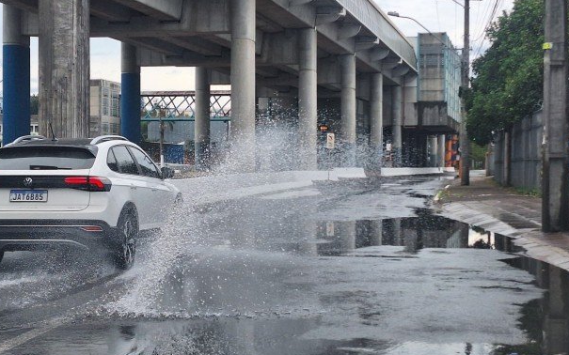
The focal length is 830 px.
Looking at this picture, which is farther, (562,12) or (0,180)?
(562,12)

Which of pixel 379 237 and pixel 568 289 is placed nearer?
pixel 568 289

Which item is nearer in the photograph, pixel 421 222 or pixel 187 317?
pixel 187 317

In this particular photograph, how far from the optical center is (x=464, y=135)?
42435mm

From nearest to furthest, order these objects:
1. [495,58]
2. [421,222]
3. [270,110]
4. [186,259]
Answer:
[186,259] < [421,222] < [495,58] < [270,110]

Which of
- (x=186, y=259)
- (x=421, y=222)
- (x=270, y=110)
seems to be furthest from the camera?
(x=270, y=110)

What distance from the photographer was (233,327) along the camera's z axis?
22.5 feet

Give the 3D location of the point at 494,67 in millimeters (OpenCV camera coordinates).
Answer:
(11589, -6109, 46010)

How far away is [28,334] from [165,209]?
5870mm

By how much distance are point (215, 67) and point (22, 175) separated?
44.3 metres

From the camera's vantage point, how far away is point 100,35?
3959cm

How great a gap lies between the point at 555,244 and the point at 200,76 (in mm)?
52392

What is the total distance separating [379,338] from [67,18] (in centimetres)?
1685

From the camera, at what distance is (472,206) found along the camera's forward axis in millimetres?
23677

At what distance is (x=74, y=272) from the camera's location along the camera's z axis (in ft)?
33.8

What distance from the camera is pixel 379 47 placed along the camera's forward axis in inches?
2561

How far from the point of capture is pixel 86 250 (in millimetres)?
9824

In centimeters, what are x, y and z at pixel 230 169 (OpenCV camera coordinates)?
(-271, -40, 4190)

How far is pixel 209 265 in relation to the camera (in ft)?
36.1

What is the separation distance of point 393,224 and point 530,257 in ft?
19.0

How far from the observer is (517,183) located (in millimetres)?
34926

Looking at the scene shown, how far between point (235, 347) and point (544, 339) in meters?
2.37

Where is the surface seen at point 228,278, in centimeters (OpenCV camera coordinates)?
(-66, 119, 973)
